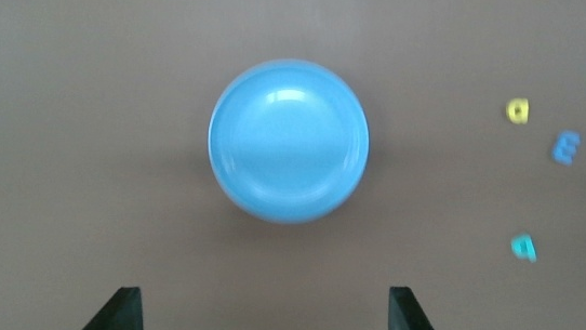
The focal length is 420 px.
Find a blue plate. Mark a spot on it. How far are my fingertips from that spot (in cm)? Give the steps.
Where the fingertips would meet: pixel (266, 296), depth ≈ 16.4 cm
Blue plate: pixel (288, 132), depth ≈ 53.2 cm
Forward = object depth − fingertip depth = 53.2 − 16.4 = 36.8 cm
Right of the fingertips ≈ 0.4 cm
Down from the fingertips ≈ -6.9 cm
Straight-line distance = √(forward² + right² + down²) = √(36.8² + 0.4² + (-6.9)²) = 37.4 cm
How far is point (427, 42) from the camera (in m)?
0.53
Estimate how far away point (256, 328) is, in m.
0.58
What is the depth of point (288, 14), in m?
0.52
